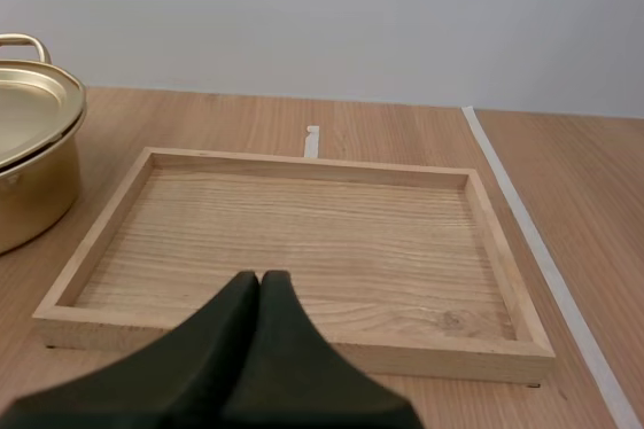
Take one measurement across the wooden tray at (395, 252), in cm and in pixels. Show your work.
True size ≈ 25.8 cm
Edges: (79, 247), (521, 277)
Size in the image = √((521 − 79)² + (277 − 247)²) = 443 px
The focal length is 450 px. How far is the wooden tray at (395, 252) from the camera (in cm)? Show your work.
Distance = focal length × true size / size in the image = 450 × 25.8 / 443 = 26.2 cm
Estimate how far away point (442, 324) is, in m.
0.246
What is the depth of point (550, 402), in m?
0.219
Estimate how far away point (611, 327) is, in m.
0.258
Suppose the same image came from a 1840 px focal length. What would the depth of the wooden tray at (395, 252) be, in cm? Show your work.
Distance = focal length × true size / size in the image = 1840 × 25.8 / 443 = 107.2 cm
